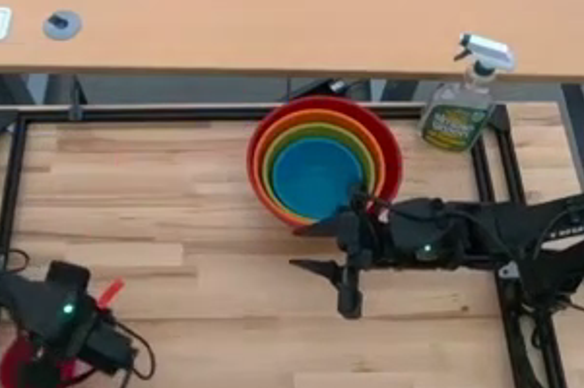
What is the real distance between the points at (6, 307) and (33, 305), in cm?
2.9
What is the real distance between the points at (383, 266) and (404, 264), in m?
0.028
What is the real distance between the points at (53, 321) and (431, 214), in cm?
45.0
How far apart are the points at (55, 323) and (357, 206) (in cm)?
41.0
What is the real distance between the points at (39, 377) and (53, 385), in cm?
2.2
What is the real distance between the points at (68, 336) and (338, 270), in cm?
34.3
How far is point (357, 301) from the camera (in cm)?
77.1
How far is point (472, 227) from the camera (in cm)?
74.1
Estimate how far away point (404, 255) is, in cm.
76.8
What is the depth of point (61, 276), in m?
0.906
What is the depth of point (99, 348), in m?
0.785
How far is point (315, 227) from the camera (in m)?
0.833
